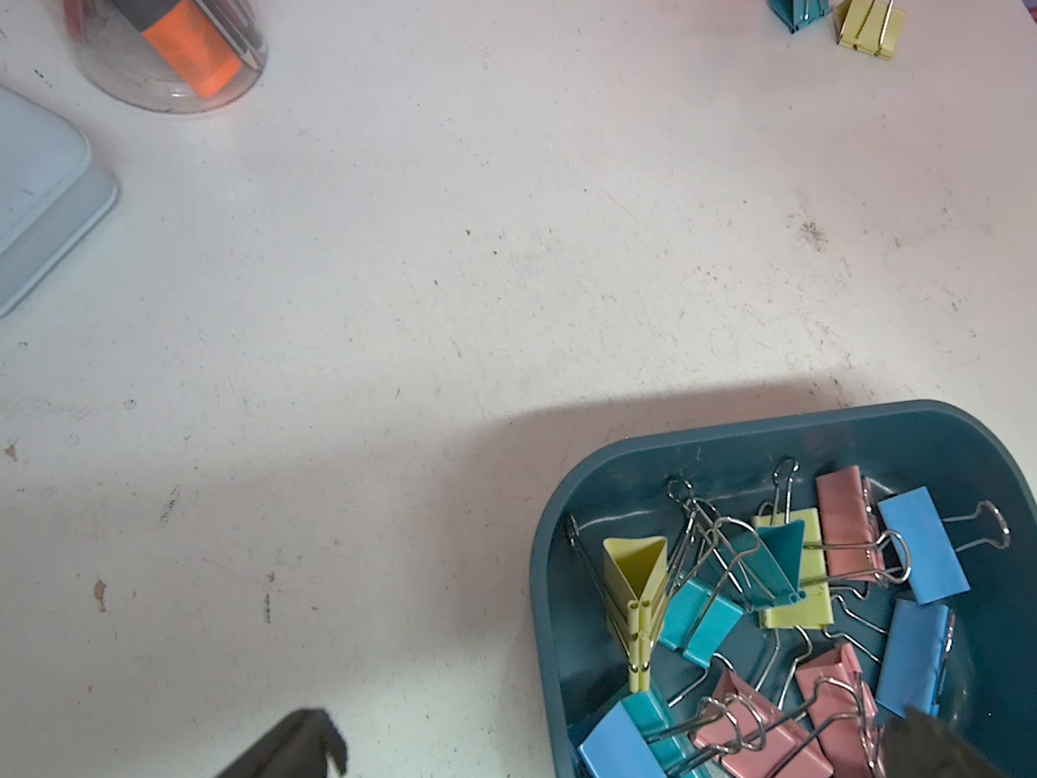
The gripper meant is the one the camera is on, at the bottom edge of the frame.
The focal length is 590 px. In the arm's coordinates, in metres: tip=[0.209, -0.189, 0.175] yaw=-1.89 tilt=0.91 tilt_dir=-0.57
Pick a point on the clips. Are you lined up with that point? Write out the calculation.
Clips: pixel (791, 562)
Spot straight below the gripper: (483, 711)
Error right in the image: about 0.119 m
Error up in the image: about 0.054 m
Image right, in the arm's axes = (cos(yaw), sin(yaw)) = (cos(-1.89), sin(-1.89)) = (-0.314, -0.949)
Image up, in the arm's axes = (-sin(yaw), cos(yaw)) = (0.949, -0.314)
Move = error right * image right + error up * image up = 0.119 * (-0.314, -0.949) + 0.054 * (0.949, -0.314) = (0.014, -0.130) m
New position = tip + move = (0.209, -0.189) + (0.014, -0.130) = (0.223, -0.319) m
Length of the move = sqrt(0.014^2 + (-0.130)^2) = 0.131 m
Lined up (within 0.02 m)? 0.131 >= 0.02, so no
